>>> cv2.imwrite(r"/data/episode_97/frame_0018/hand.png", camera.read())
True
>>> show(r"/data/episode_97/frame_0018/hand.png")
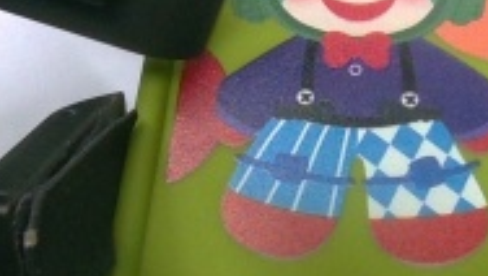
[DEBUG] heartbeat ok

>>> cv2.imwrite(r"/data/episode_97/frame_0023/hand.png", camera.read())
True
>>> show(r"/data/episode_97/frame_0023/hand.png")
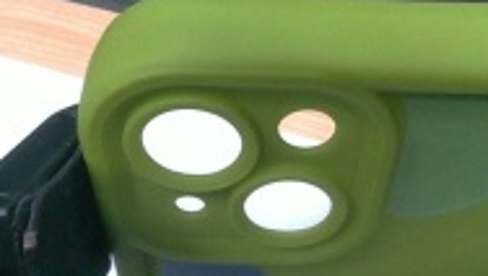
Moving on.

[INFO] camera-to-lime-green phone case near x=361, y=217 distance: 80 mm
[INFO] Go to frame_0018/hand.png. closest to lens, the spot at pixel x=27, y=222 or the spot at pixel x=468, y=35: the spot at pixel x=27, y=222
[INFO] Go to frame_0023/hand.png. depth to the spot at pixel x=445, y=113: 69 mm
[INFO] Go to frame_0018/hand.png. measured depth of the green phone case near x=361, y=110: 96 mm
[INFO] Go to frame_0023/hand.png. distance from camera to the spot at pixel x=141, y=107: 71 mm
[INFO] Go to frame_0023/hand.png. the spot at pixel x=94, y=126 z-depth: 72 mm
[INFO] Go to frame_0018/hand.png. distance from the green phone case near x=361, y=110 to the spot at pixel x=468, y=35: 24 mm
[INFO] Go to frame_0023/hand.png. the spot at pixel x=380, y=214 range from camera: 81 mm
